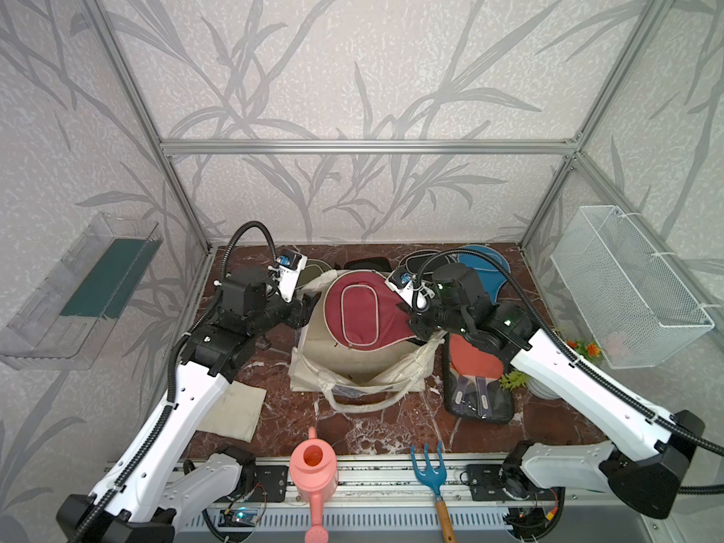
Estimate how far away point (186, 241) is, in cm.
115.9
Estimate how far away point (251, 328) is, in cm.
55.1
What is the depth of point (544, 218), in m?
1.144
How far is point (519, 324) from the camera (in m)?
0.496
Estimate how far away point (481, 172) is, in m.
1.059
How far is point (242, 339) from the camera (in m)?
0.501
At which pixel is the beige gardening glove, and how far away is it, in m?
(242, 404), 0.866 m
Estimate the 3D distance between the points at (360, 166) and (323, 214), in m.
0.227
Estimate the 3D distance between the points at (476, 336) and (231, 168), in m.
0.872
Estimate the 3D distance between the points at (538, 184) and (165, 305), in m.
1.243
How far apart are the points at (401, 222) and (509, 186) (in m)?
0.370
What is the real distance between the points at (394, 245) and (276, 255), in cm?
71.7
